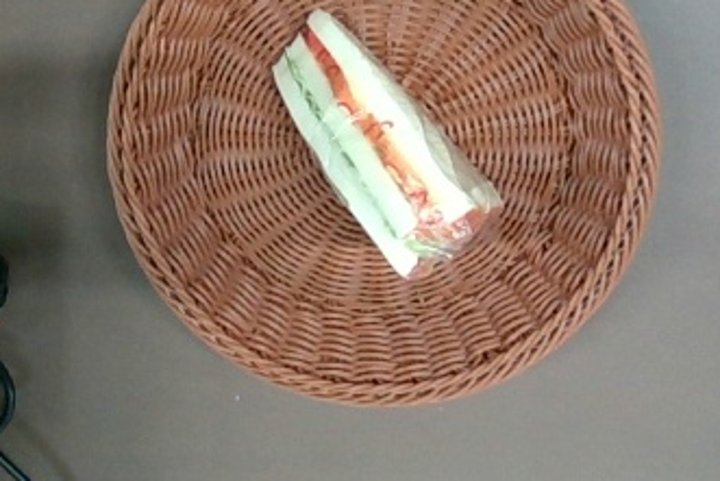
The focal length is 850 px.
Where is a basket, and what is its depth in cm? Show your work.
Pixel: (566, 16)
Endpoints: (107, 137), (660, 137)
Size in the image = 660 - 107 = 553 px
Physical size ≈ 29.0 cm
Depth = focal length * physical size / size in the image = 850 * 29.0 / 553 = 44.6 cm
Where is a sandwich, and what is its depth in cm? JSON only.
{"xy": [381, 146], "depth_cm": 40.1}
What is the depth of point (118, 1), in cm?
48.8
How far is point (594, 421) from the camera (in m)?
0.546
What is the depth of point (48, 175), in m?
0.521
